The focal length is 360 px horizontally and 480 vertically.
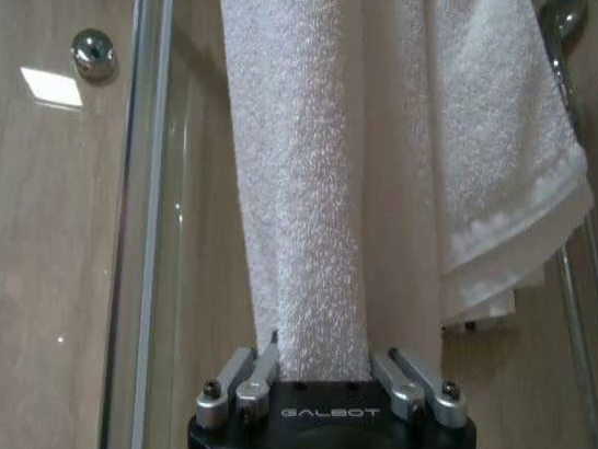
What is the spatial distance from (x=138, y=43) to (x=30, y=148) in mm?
458

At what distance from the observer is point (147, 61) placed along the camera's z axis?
18.41 inches

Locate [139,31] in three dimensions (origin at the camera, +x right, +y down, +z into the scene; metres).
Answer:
(-0.216, -0.197, 0.484)

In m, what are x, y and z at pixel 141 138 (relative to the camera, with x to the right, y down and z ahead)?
(-0.193, -0.079, 0.437)

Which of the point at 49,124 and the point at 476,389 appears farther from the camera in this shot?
the point at 476,389

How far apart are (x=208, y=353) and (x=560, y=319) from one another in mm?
771

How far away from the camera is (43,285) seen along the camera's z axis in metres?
0.715

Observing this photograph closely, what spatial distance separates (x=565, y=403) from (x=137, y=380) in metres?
0.836

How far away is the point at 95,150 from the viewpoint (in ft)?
2.626

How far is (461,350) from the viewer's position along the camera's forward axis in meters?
1.005

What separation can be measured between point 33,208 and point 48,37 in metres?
0.308

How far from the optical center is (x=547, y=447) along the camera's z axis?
76.9cm

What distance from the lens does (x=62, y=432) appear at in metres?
0.678

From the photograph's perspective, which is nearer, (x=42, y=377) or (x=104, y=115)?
(x=42, y=377)

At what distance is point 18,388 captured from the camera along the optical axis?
669mm

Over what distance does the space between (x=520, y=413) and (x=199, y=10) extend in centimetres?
107.5

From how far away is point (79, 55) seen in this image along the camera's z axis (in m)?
0.820

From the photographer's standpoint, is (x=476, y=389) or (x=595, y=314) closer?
(x=595, y=314)

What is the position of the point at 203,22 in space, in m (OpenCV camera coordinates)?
(-0.245, -0.387, 0.910)

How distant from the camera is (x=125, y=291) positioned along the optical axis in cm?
38.1

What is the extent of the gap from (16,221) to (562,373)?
1.163 meters
